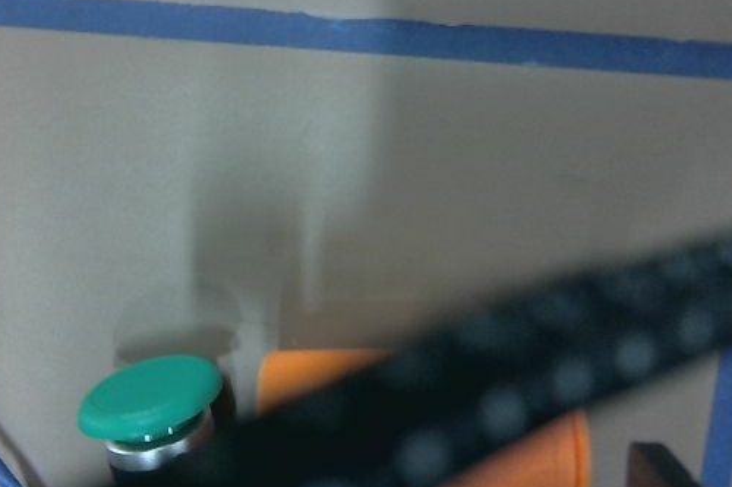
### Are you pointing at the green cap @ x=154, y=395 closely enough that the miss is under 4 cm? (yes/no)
No

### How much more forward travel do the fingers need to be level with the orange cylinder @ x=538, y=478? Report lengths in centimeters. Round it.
Roughly 1 cm ahead of the tips.

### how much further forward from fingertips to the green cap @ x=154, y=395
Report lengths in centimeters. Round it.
About 2 cm.

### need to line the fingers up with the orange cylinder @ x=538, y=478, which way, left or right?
Pretty sure it's right.

